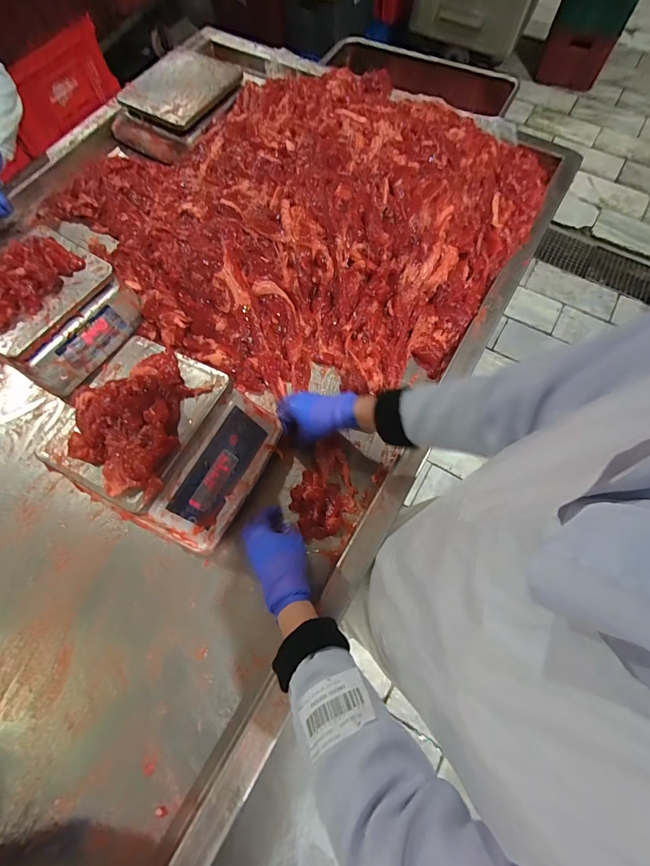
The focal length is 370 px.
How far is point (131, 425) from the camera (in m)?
0.440
